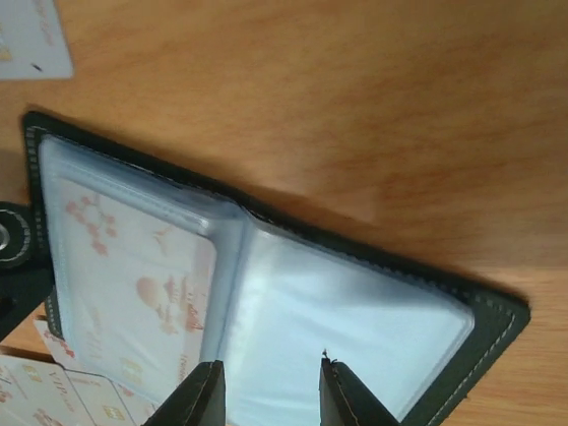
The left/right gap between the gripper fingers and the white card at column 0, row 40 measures 79 mm left.
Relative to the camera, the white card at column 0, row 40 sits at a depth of 115 mm.
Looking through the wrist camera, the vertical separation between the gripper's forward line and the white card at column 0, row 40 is 75 mm up.
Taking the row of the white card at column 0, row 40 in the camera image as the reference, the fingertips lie below it.
